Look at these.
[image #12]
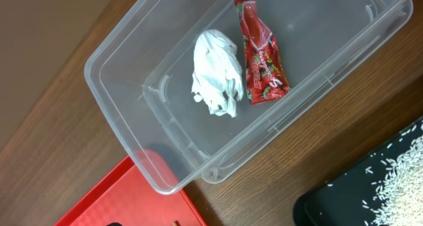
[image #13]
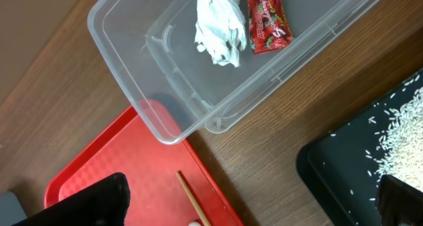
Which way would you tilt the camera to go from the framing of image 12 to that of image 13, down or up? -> Down.
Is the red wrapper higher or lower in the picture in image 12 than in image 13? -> Lower.
